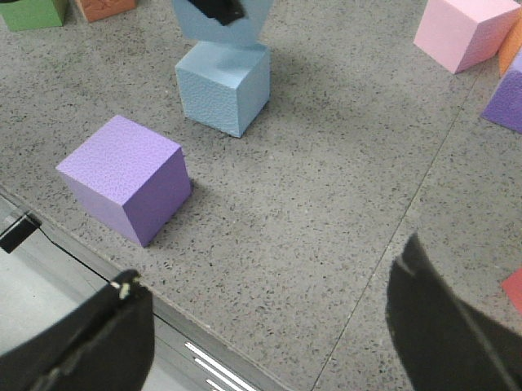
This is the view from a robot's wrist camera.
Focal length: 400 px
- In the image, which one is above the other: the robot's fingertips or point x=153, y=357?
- the robot's fingertips
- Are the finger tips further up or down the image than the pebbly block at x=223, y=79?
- down
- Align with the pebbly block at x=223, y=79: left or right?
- left
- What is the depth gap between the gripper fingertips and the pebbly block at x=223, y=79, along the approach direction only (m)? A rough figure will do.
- 0.24 meters
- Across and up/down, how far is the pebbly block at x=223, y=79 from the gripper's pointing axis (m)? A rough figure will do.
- 0.03 meters left, 0.04 meters up
